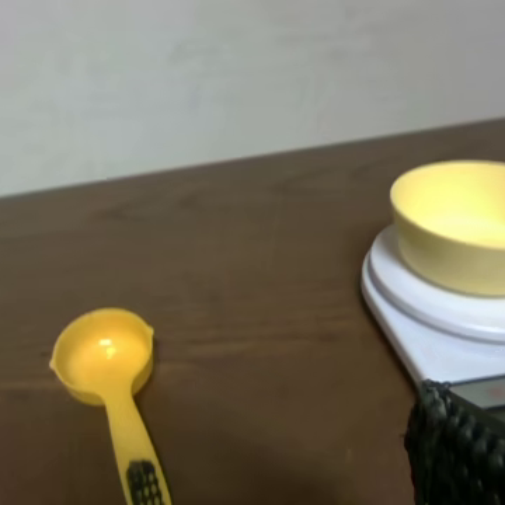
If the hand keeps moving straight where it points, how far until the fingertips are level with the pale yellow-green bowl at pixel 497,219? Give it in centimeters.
24.2 cm
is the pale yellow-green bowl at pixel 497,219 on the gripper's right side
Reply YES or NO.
YES
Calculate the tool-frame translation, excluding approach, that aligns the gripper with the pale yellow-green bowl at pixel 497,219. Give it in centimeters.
22.1 cm to the right, then 5.3 cm down
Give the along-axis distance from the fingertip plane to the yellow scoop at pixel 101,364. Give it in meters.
0.169 m
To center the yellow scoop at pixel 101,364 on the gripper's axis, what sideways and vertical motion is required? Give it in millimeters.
65 mm to the left, then 128 mm down
